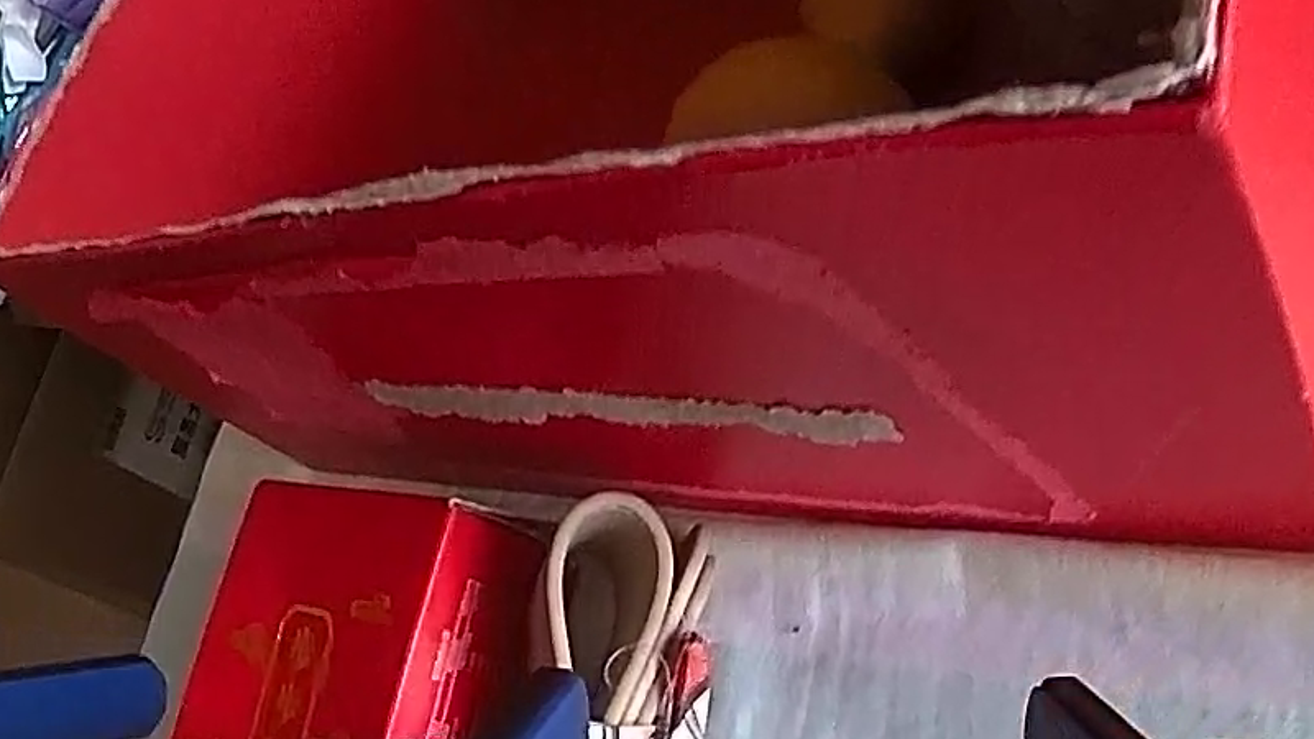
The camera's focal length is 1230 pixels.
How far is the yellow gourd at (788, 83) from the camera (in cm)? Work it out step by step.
True span: about 4.5 cm
Edge pixels: (677, 99), (883, 70)
Apparent span = sqrt((883 - 677)^2 + (99 - 70)^2) = 208 px
Distance from the camera = focal length * true span / apparent span = 1230 * 4.5 / 208 = 26.6 cm
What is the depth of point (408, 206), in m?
0.160
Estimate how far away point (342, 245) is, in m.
0.177
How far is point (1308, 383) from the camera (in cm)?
15.3
